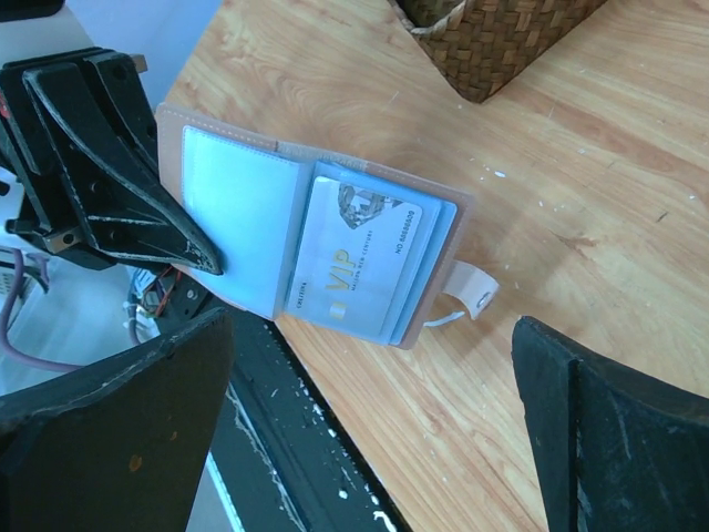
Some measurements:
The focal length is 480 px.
Query: What distance is the point at 22,444 from the camera at?
Result: around 7.0 cm
Query: Give the depth of the point at 376,83 relative to the camera.
Result: around 41.7 cm
Query: How far is the wood-grain table at 647,222 from me, looking through this camera?
Result: around 25.1 cm
